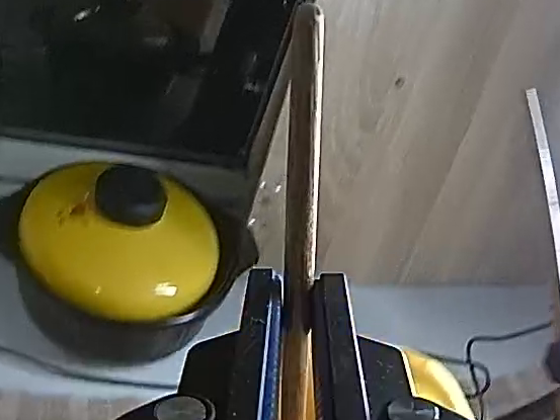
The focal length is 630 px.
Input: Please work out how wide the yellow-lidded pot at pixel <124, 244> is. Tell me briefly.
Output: I'd put it at 14.4 cm.
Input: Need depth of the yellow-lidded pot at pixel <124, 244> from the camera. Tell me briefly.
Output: 39.4 cm.
